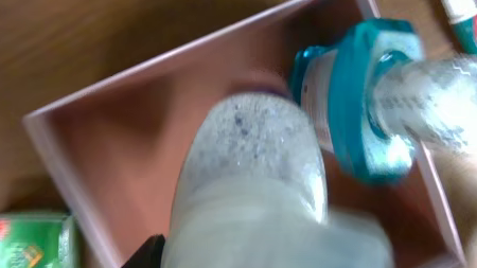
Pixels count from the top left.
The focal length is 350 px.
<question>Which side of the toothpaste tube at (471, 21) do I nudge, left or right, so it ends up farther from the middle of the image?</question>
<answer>left</answer>
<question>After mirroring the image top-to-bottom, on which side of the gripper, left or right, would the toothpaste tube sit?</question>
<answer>right</answer>
